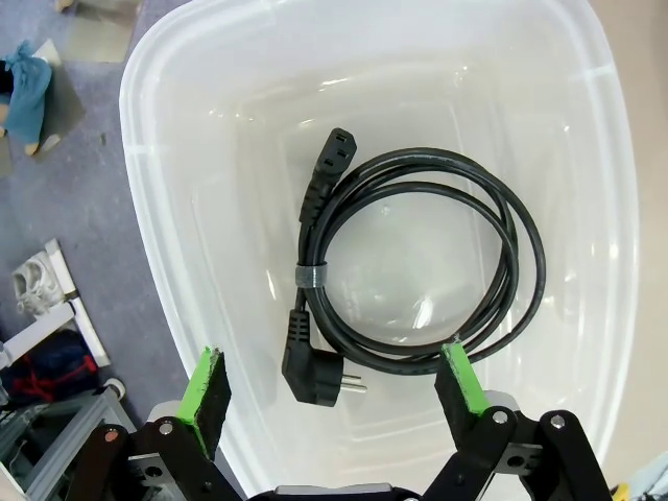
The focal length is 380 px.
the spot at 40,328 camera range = 95 cm
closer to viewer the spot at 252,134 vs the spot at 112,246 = the spot at 252,134
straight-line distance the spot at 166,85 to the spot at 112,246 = 121 cm
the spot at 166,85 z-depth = 14 cm
